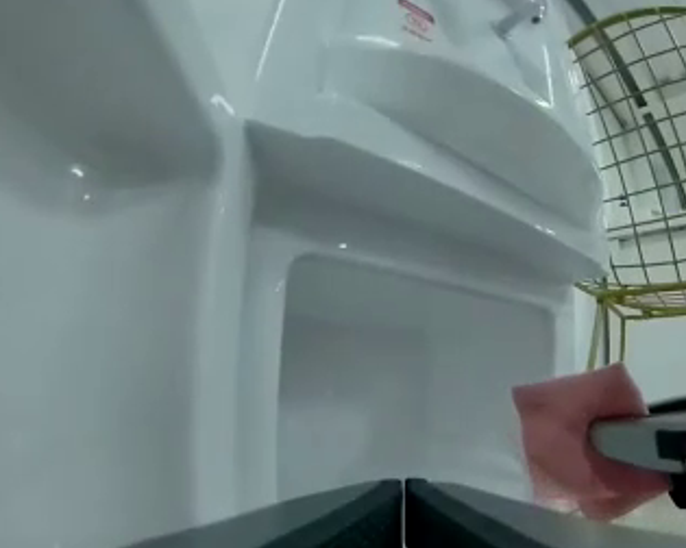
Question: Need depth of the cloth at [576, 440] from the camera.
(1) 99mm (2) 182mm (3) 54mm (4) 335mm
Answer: (2) 182mm

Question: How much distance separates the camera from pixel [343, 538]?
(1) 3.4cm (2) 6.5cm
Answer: (2) 6.5cm

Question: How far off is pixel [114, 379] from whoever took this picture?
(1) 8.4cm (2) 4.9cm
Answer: (1) 8.4cm

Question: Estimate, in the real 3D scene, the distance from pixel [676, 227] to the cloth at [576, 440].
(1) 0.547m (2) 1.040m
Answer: (2) 1.040m

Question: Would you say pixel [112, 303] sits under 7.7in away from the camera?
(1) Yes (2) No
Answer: (1) Yes

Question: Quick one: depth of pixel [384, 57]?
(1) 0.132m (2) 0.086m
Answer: (1) 0.132m

